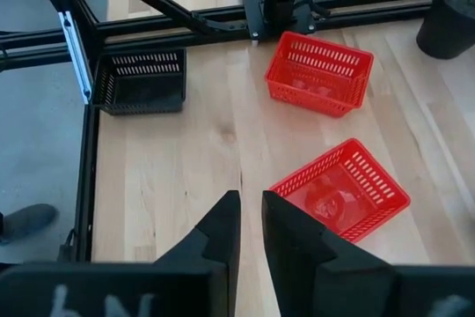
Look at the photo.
Input: Is the black basket seen at (141, 77) small enough across to fit a 4 in opening? Yes or no?
Output: No
Input: Guess how far the black basket seen at (141, 77) is from the lens. Reply in plain English.
Output: The camera is 21.2 in from the black basket seen at (141, 77).
